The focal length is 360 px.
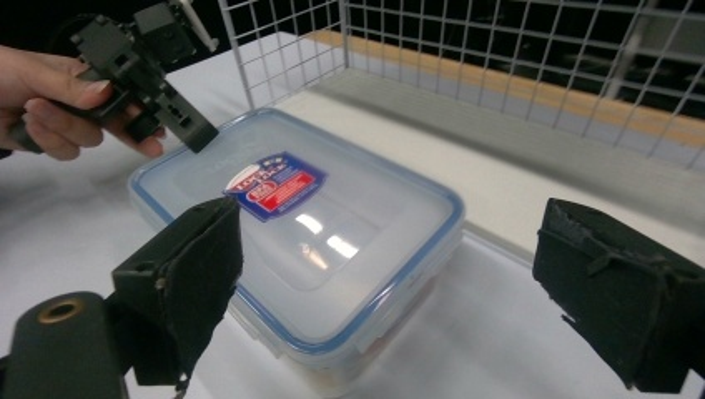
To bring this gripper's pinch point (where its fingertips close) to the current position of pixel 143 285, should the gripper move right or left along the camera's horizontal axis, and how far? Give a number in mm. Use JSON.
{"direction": "left", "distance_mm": 44}

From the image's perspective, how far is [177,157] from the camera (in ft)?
0.825

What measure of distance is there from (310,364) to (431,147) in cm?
23.6

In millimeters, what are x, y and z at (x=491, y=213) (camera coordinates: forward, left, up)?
(264, -102, -11)

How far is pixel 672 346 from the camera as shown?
0.062 metres

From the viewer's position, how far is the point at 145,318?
0.063 meters

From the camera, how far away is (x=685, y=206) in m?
0.255

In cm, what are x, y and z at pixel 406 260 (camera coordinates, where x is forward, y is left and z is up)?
(17.3, -2.6, -2.9)

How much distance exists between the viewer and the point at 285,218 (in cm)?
19.6

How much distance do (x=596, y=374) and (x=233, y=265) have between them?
0.205m

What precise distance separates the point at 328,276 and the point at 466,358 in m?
0.098

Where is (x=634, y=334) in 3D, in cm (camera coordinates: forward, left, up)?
(6.5, -5.1, -2.5)

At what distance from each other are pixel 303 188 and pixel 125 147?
0.287 metres

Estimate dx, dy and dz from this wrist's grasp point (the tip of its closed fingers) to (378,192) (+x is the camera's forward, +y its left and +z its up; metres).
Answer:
(0.096, -0.006, 0.011)

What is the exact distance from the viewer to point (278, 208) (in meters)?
0.201

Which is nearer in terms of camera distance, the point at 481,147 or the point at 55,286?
the point at 55,286

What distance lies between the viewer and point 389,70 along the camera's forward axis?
0.461 meters

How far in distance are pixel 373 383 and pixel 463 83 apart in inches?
13.68

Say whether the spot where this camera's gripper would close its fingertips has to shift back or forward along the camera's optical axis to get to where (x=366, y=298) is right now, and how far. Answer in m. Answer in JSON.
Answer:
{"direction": "forward", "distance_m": 0.047}

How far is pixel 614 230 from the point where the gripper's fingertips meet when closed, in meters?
0.059

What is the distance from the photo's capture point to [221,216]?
81 millimetres

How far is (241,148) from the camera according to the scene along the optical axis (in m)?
0.250

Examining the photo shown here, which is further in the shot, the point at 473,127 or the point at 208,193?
the point at 473,127

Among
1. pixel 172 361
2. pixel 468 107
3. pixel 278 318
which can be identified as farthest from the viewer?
pixel 468 107

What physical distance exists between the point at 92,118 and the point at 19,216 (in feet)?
0.431

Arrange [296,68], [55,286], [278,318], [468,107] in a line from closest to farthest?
1. [278,318]
2. [55,286]
3. [468,107]
4. [296,68]

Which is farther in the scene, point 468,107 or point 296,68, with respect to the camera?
point 296,68
